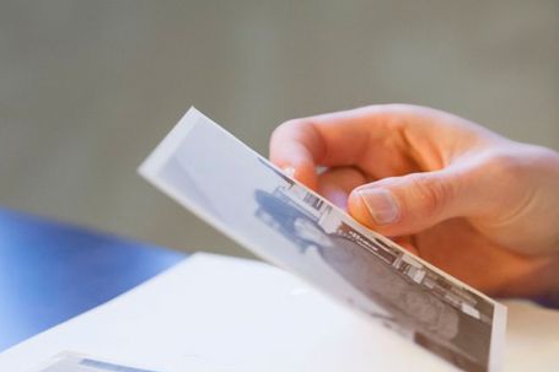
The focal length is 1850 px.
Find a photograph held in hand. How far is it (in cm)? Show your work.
Location: (327, 247)
Opposite edges: (160, 144), (499, 355)
Size in the image = √((499 - 160)² + (355 - 144)²) = 399 px
Real size ≈ 13.8 cm
Distance from the camera = focal length · real size / size in the image = 1850 · 13.8 / 399 = 64.0 cm
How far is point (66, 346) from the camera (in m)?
0.669
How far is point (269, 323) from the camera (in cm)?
69.6
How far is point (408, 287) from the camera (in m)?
0.654
